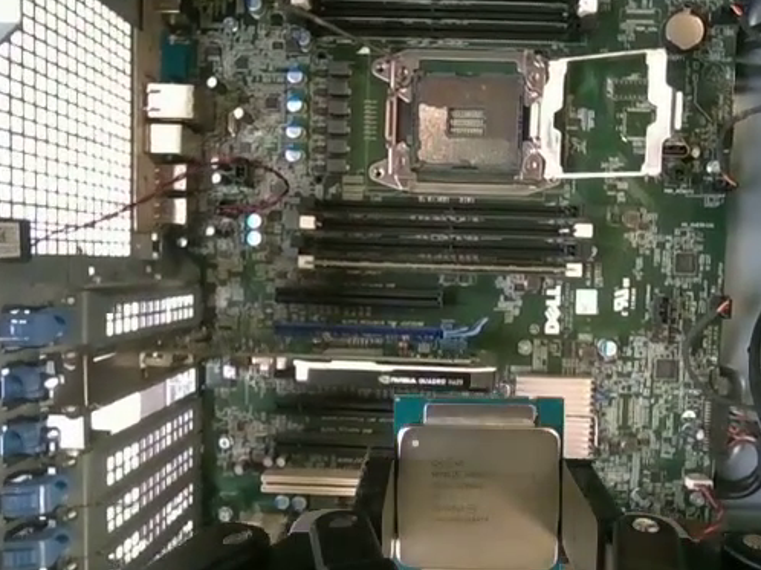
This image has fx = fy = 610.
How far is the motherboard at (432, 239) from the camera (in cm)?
33.4
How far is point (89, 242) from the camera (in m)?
0.259
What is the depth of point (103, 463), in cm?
24.0
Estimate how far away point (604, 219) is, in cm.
32.8
